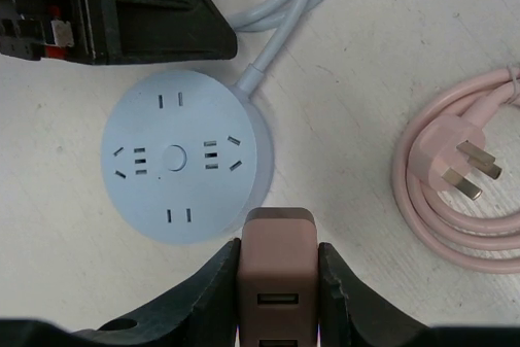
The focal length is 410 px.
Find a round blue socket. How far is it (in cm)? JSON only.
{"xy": [186, 148], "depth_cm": 22.7}
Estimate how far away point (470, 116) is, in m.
0.195
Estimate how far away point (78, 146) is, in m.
0.279
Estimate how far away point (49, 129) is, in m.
0.284
